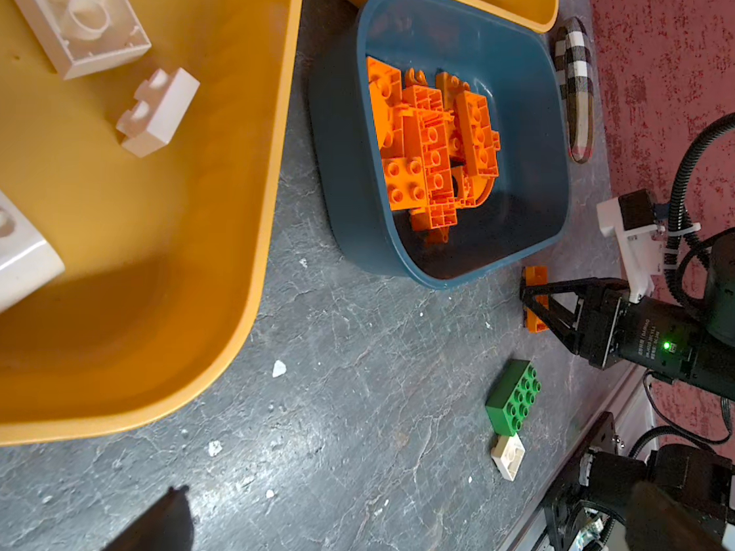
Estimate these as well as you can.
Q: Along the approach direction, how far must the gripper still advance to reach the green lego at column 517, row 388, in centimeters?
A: approximately 25.1 cm
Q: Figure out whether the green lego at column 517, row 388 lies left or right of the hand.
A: right
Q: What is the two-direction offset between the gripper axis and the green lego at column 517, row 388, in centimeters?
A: 10.0 cm right; 19.7 cm down
